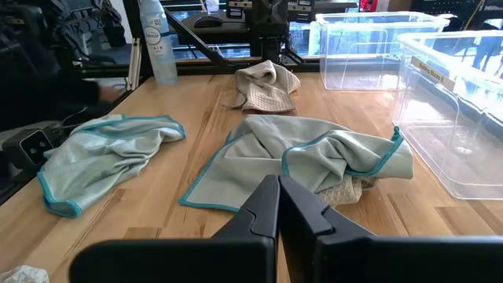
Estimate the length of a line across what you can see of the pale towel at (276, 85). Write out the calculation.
True span ≈ 15.4 cm
Endpoints: (237, 84), (299, 87)
Apparent span = √((299 - 237)² + (87 - 84)²) = 62 px
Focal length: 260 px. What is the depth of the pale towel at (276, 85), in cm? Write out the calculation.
Depth = focal length × true span / apparent span = 260 × 15.4 / 62 = 64.6 cm
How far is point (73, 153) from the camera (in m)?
0.356
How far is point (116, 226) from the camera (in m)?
0.290
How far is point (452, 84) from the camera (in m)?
0.294
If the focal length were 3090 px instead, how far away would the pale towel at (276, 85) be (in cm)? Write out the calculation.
Depth = focal length × true span / apparent span = 3090 × 15.4 / 62 = 767.5 cm
